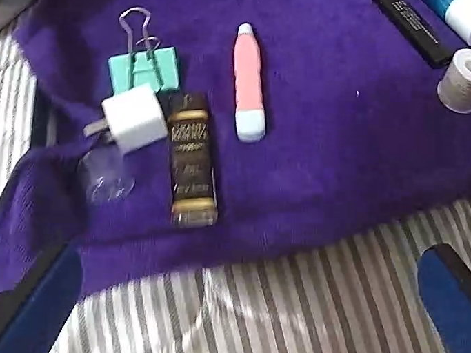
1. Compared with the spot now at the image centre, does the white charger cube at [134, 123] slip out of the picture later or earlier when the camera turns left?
later
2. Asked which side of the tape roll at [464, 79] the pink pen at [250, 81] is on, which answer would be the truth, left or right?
left
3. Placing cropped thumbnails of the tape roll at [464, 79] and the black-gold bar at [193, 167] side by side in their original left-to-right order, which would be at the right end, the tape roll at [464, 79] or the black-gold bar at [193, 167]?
the tape roll
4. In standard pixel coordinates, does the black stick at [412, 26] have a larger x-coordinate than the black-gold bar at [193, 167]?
yes
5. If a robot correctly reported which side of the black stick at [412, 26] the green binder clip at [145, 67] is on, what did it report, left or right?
left
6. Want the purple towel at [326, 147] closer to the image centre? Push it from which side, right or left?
right
